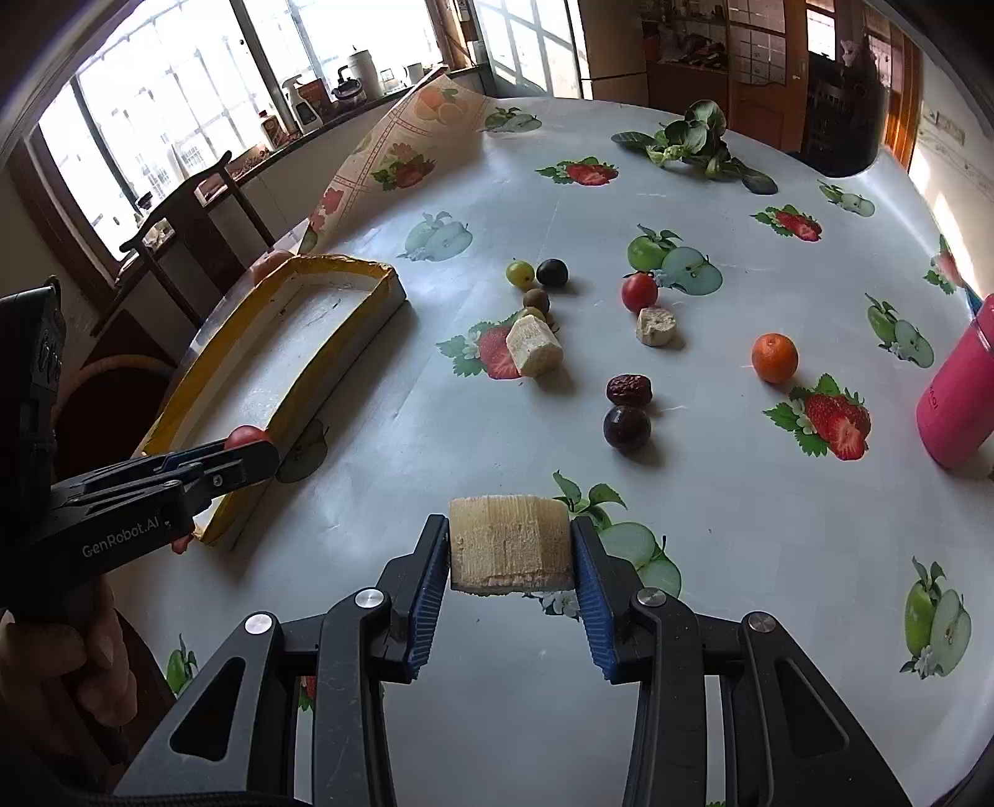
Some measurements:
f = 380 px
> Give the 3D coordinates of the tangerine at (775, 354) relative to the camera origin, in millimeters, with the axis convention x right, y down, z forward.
(181, -49, 209)
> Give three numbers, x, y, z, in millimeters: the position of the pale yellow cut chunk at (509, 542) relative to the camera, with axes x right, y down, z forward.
(1, 31, 98)
